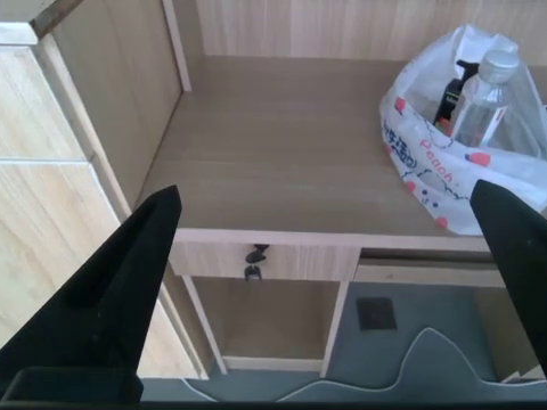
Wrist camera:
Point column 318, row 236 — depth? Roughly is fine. Roughly 47 cm
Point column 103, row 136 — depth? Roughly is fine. Roughly 41 cm
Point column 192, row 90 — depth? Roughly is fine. Roughly 67 cm
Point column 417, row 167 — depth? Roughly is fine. Roughly 49 cm
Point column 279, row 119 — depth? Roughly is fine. Roughly 62 cm
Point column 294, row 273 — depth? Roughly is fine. Roughly 56 cm
